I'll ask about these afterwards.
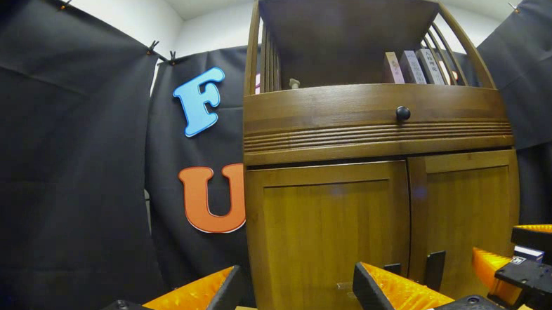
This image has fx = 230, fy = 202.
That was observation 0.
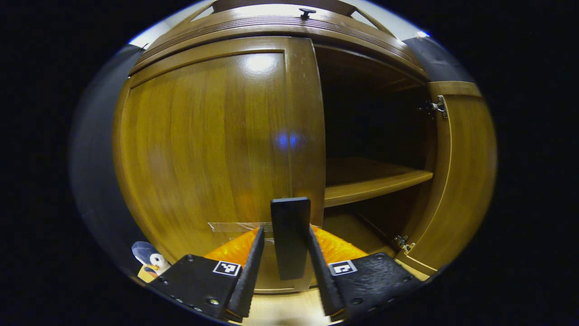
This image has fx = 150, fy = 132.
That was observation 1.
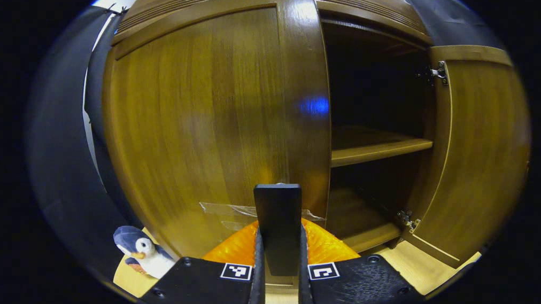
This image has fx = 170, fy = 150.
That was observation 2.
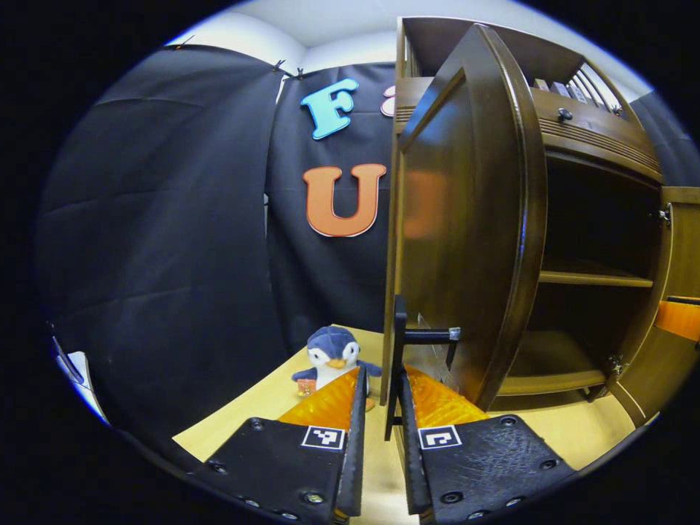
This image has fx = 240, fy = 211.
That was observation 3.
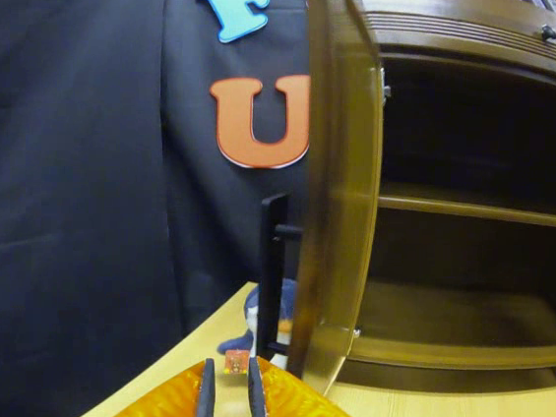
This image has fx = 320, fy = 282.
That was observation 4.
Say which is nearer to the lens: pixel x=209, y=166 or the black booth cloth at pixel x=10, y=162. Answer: The black booth cloth at pixel x=10, y=162.
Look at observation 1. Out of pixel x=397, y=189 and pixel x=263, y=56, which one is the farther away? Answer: Pixel x=397, y=189.
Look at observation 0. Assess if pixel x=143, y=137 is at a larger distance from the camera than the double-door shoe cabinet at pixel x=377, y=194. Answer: Yes.
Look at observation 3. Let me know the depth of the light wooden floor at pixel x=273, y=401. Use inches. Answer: About 15.8 in.
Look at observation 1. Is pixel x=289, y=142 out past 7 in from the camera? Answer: No.
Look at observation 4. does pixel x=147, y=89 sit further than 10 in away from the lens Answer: Yes.
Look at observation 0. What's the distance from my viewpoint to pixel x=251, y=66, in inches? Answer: About 16.7 in.
